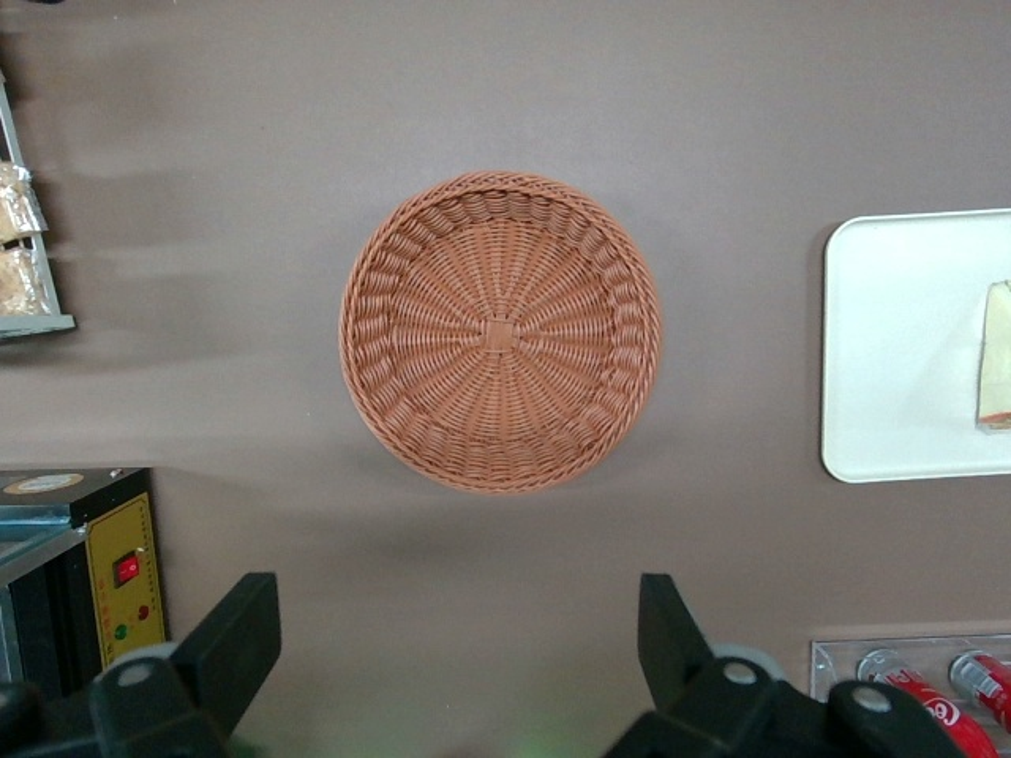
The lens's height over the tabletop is 61.5 cm.
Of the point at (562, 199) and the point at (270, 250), the point at (270, 250) is lower.
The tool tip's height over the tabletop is 46.1 cm.
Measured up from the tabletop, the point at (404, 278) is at 1.7 cm.
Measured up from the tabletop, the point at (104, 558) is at 8.8 cm.
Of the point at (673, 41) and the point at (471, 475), the point at (673, 41) is lower.
